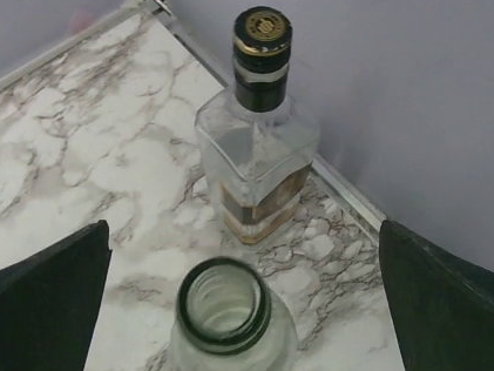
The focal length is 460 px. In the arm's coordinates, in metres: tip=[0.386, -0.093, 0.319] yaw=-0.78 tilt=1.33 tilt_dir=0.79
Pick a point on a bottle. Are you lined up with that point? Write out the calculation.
Bottle: at (258, 136)
Going straight down, the gripper lands at: (253, 344)
Gap right in the picture ≈ 0.005 m
Gap up in the picture ≈ 0.093 m
Picture right, in the arm's axes = (cos(yaw), sin(yaw)) = (cos(-0.78), sin(-0.78)) = (0.711, -0.703)
Picture up, in the arm's axes = (-sin(yaw), cos(yaw)) = (0.703, 0.711)
Move = gap right × picture right + gap up × picture up = 0.005 × (0.711, -0.703) + 0.093 × (0.703, 0.711) = (0.069, 0.063) m
New position = tip + move = (0.386, -0.093) + (0.069, 0.063) = (0.455, -0.030) m
Distance to move = √(0.069² + 0.063²) = 0.093 m
Lined up (within 0.02 m)? 0.093 ≥ 0.02, so no
